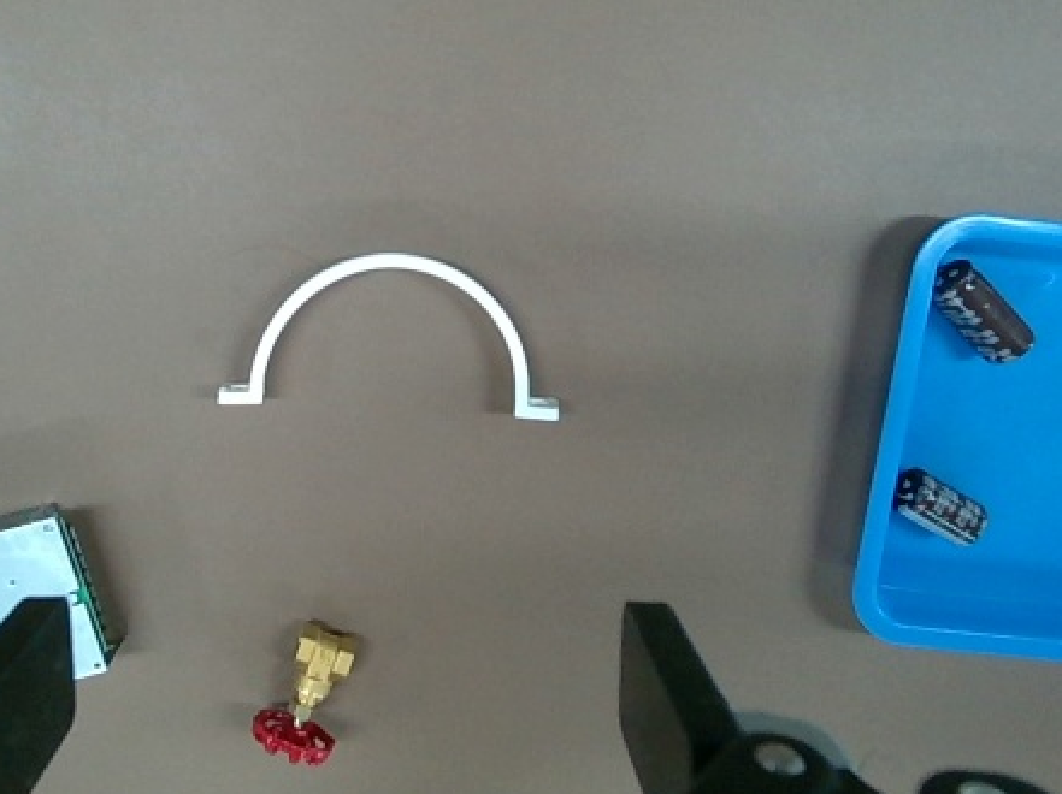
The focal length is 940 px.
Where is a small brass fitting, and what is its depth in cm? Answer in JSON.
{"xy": [326, 650], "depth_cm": 56.3}
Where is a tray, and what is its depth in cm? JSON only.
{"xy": [1053, 434], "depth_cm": 57.6}
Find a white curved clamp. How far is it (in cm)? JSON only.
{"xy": [234, 395], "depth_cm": 53.6}
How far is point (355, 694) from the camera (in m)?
0.588
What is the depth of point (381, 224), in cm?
55.1
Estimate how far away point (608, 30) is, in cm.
54.1
